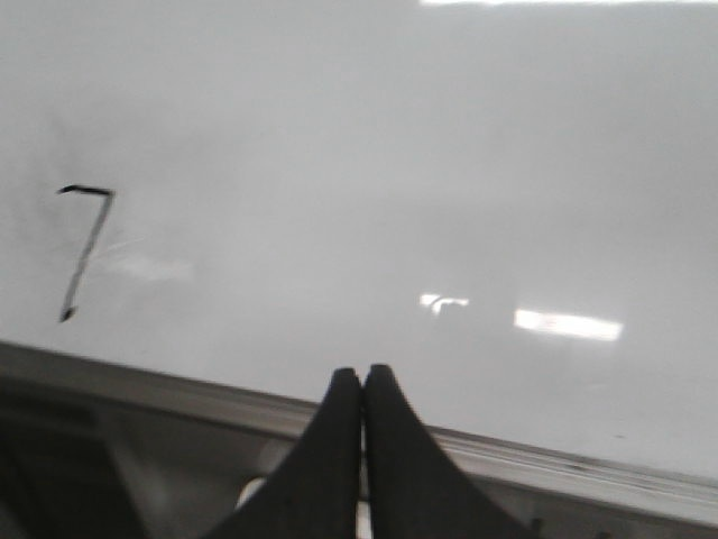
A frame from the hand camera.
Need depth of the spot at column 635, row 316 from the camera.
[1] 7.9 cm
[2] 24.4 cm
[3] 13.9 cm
2

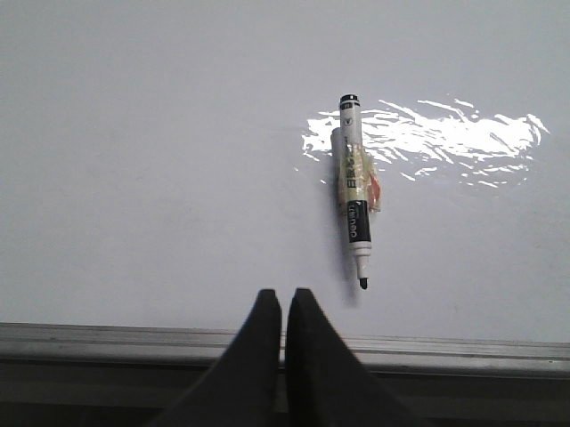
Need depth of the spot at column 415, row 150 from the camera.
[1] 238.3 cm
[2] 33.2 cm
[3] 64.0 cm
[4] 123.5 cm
2

